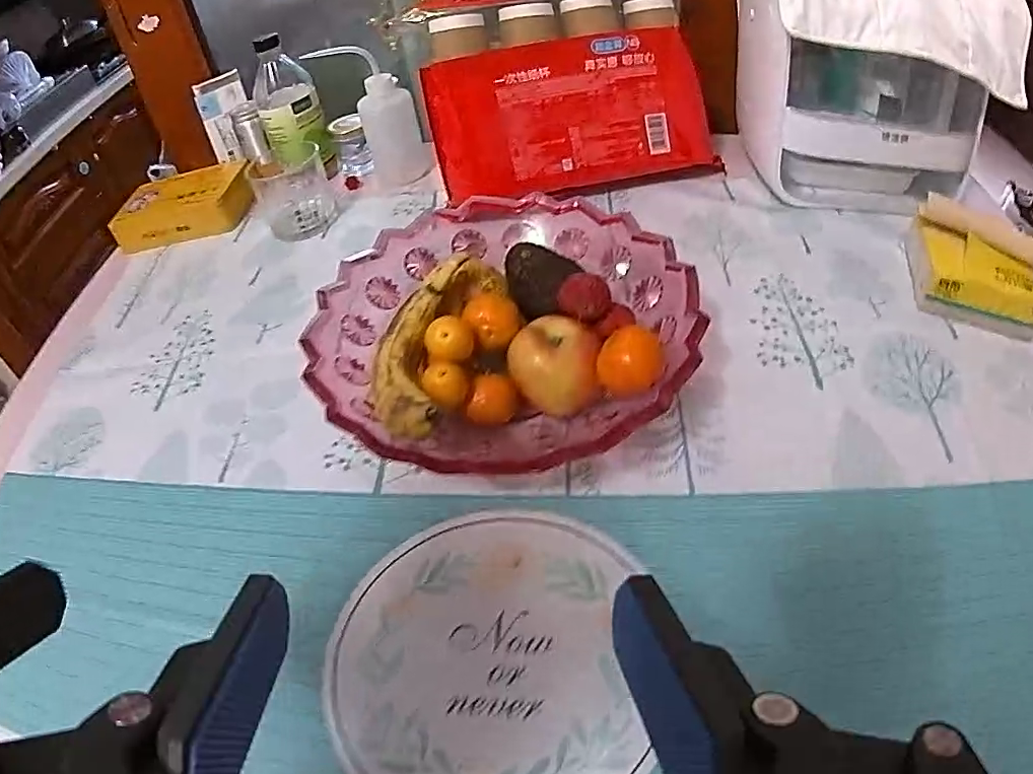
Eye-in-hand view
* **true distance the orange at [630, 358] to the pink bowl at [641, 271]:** 11.8 cm.
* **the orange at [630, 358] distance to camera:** 35.3 cm.
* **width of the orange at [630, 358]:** 4.0 cm.
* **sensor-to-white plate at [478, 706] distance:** 31.4 cm.
